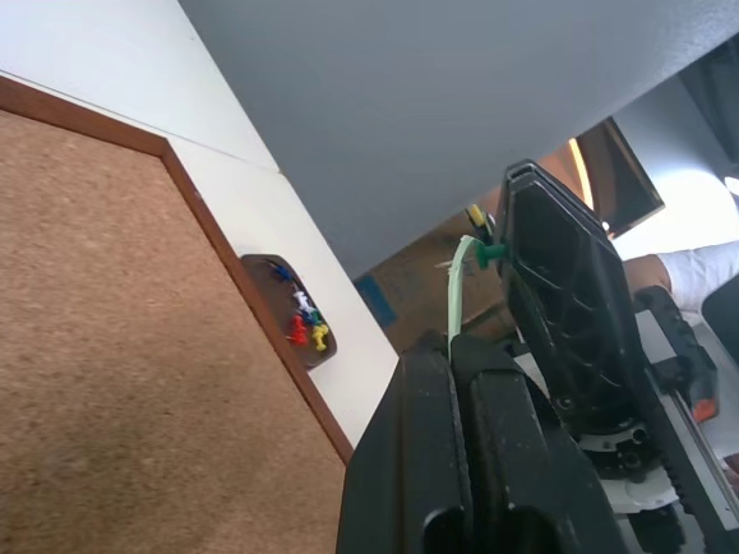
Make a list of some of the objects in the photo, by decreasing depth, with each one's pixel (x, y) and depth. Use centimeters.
yellow push pin: [319, 332], 36.8 cm
brown tray: [277, 292], 34.8 cm
red push pin: [299, 336], 33.7 cm

